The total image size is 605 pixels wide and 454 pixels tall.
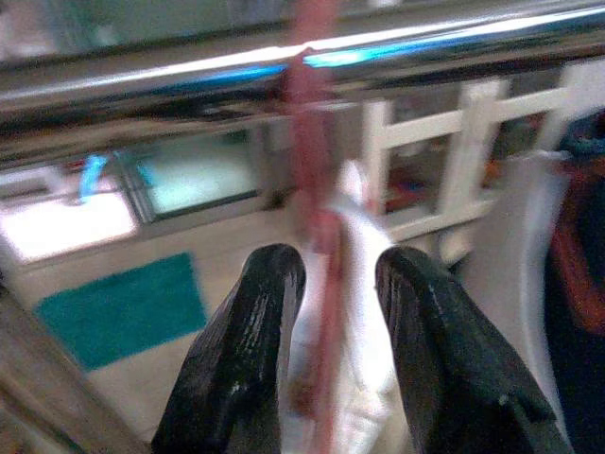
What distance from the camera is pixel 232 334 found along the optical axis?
6.4 cm

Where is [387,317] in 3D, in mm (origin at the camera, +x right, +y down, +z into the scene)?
(22, 23, 99)

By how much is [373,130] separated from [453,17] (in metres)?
0.86

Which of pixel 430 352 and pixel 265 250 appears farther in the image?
pixel 265 250

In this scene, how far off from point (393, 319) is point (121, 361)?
105.8cm

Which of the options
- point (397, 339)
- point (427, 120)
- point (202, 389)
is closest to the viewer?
point (202, 389)

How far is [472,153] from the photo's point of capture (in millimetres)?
1050

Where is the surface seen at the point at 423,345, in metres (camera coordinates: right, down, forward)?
(0.022, 0.021, 0.068)

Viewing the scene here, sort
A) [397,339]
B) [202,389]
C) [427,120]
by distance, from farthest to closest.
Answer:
[427,120]
[397,339]
[202,389]

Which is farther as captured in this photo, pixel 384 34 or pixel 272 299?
pixel 384 34

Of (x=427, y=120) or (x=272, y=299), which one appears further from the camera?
(x=427, y=120)

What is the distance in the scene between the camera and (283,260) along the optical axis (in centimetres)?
9.0

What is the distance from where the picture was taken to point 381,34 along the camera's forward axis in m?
0.10

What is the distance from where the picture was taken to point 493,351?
0.06m

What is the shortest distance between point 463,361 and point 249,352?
3.4 cm

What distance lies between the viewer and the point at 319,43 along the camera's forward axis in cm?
10.1

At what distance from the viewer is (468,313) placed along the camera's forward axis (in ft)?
0.22

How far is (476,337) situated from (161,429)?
0.171ft

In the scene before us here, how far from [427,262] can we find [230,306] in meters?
0.04

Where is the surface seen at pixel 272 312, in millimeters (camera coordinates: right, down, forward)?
(-6, 16, 70)

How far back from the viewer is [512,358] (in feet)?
0.21

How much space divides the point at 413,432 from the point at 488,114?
1.06 metres

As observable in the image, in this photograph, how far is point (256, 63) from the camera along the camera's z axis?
0.10 m
